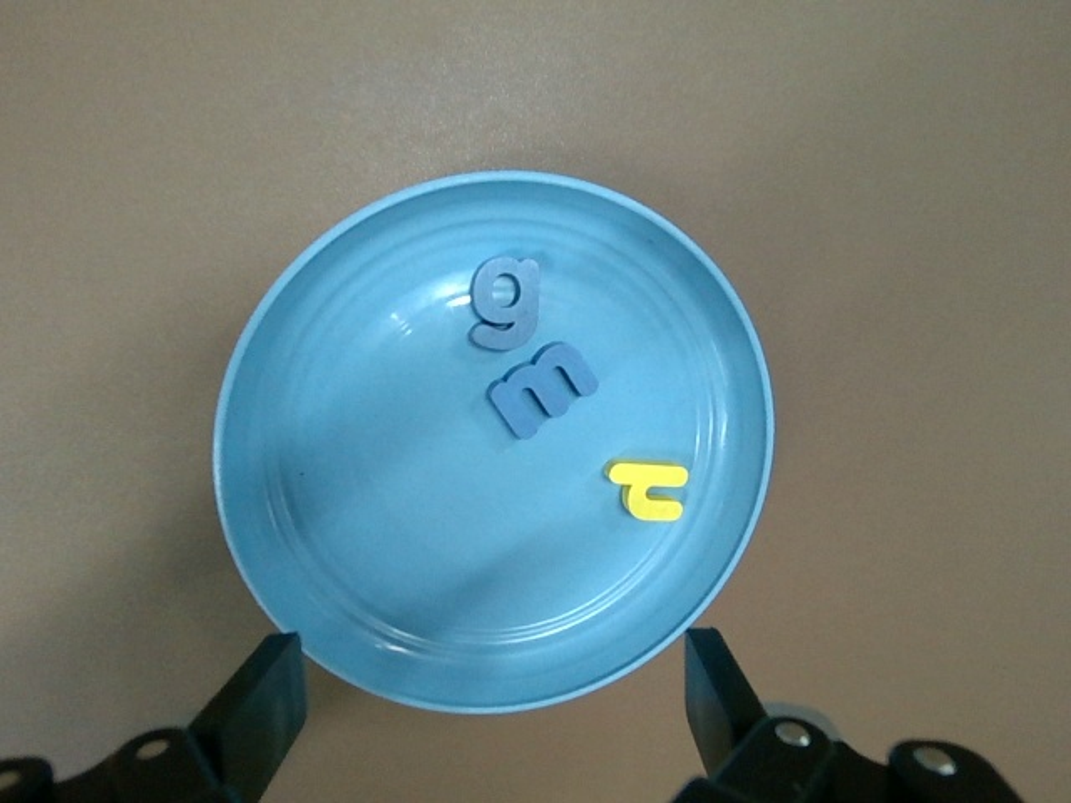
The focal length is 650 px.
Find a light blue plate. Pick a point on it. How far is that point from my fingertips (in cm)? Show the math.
Where the fingertips would meet: pixel (496, 639), depth: about 16.4 cm
Light blue plate: pixel (303, 501), depth: about 22.9 cm
Forward = object depth - fingertip depth = 22.9 - 16.4 = 6.5 cm
Right of the fingertips: about -7.3 cm
Down from the fingertips: about -2.5 cm
Distance = sqrt(forward^2 + right^2 + down^2) = sqrt(6.5^2 + (-7.3)^2 + (-2.5)^2) = 10.1 cm
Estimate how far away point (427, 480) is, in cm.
24.1
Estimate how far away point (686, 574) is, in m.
0.258
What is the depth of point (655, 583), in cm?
26.2
